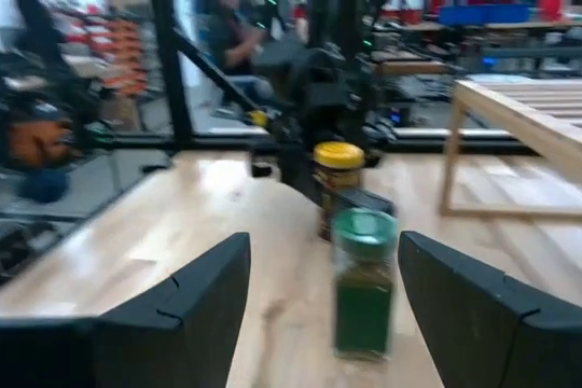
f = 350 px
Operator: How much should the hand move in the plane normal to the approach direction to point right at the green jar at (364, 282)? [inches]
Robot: 1.5 in right, then 3.2 in down
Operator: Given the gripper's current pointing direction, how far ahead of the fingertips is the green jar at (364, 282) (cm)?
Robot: 10.0 cm
